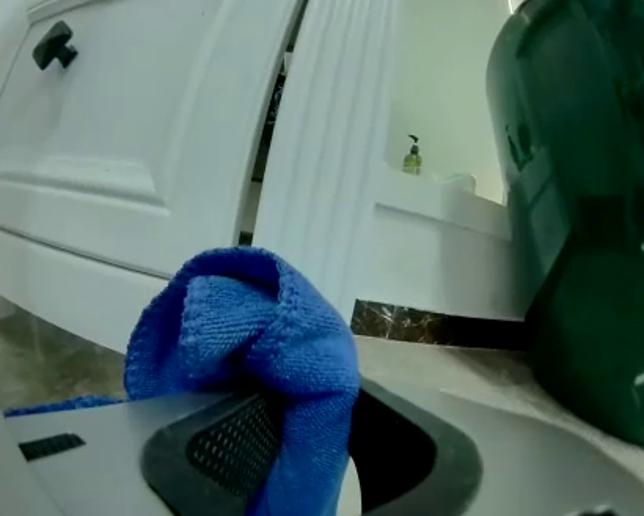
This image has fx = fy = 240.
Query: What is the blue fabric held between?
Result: The gripper's dark fingers
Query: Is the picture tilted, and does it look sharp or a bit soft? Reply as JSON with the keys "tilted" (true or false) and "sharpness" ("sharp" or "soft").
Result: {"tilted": true, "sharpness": "soft"}
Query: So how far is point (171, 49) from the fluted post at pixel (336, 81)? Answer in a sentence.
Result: The direct distance between point (171, 49) and the fluted post at pixel (336, 81) works out to 91 millimeters.
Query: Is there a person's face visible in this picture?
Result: No, there is no face in view.
